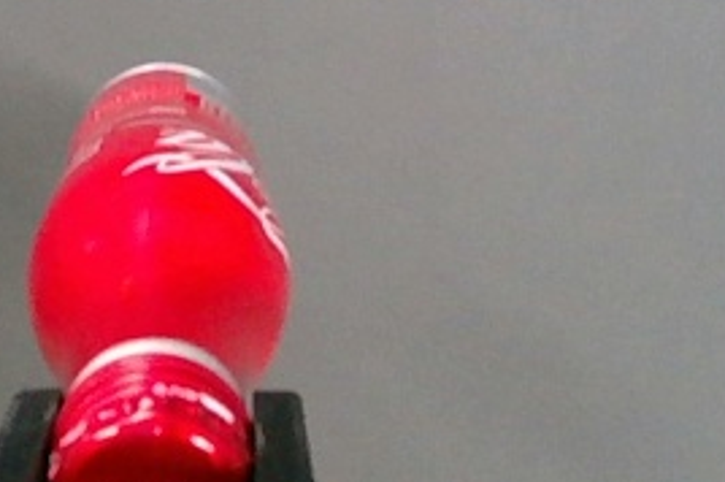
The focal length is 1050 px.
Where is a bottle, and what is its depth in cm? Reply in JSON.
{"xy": [158, 264], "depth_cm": 16.5}
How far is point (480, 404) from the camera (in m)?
0.56
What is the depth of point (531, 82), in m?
0.52
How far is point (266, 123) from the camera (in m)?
0.53
